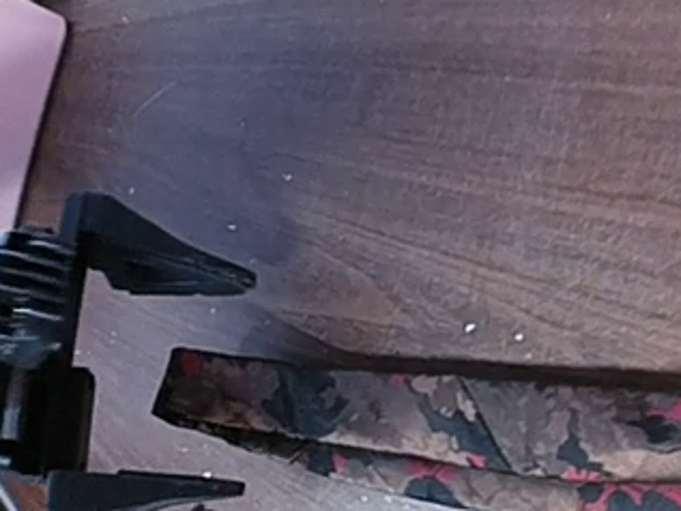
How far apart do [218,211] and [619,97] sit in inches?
9.05

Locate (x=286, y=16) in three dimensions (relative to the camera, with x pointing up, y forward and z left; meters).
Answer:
(0.127, 0.376, 0.031)

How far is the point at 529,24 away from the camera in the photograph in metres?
0.264

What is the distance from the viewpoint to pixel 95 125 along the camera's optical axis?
529mm

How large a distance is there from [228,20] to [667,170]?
0.943 ft

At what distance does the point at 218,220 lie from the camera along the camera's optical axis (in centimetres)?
39.2

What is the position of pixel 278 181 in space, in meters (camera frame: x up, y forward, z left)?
(0.036, 0.359, 0.031)

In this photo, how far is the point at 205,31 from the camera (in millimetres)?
434

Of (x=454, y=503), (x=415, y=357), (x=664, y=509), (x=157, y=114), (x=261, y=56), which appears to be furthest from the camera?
(x=157, y=114)

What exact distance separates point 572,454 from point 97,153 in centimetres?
41.5

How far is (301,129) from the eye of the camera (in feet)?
1.155

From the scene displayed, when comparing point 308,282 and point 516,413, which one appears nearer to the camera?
point 516,413

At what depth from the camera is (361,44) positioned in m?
0.330

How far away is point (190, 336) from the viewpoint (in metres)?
0.398

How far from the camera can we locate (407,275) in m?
0.293

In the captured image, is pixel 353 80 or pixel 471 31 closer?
pixel 471 31

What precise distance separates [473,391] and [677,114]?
11.8 cm

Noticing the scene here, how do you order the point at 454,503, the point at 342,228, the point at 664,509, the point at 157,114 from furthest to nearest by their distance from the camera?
the point at 157,114 → the point at 342,228 → the point at 454,503 → the point at 664,509

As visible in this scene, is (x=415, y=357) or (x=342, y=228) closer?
(x=415, y=357)

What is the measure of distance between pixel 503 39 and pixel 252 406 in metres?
0.189

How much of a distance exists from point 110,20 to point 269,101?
0.832ft

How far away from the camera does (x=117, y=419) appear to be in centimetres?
44.7

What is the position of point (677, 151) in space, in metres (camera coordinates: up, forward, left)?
(0.032, 0.216, -0.109)
